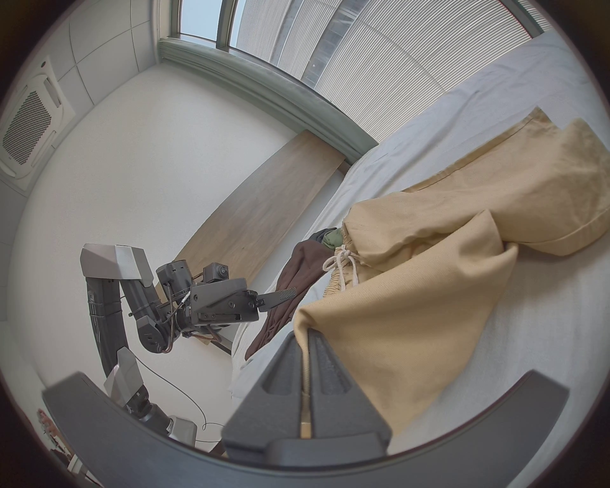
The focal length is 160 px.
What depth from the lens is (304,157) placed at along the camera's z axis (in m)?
1.064

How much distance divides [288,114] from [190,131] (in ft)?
2.367

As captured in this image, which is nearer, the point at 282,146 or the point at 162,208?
the point at 162,208

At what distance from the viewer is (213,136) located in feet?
2.991

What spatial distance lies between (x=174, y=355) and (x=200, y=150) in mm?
1237

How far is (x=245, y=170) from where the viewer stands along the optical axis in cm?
95.0

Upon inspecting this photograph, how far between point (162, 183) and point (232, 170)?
44.8 centimetres

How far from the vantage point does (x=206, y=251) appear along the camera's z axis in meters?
0.774

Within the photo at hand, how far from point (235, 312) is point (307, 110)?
4.124 ft

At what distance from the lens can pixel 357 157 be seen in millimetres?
1069

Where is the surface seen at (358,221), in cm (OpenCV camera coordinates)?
(8.8, -3.8, 25.9)

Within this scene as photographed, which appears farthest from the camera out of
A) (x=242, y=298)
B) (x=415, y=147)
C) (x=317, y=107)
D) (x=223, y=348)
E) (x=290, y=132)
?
(x=290, y=132)

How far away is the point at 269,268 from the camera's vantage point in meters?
0.860

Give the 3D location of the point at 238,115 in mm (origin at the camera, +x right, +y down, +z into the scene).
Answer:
(-506, -994, 1006)

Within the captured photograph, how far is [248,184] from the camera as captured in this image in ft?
3.008

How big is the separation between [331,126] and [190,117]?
3.430ft

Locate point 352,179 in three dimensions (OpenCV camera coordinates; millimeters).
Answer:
(254, -347, 816)

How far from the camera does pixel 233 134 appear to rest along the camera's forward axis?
967 mm

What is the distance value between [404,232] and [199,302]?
24.5 centimetres

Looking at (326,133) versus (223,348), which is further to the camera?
(326,133)

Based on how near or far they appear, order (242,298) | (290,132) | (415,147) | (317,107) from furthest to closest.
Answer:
(290,132), (317,107), (415,147), (242,298)

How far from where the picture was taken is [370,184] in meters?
0.518
